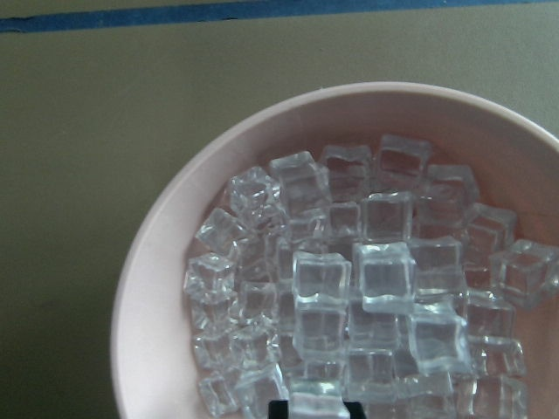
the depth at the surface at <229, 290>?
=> 201 millimeters
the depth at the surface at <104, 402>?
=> 258 millimeters
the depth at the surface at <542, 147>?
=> 144 millimeters
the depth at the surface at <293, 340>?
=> 193 millimeters
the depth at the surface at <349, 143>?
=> 191 millimeters
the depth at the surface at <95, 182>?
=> 250 millimeters
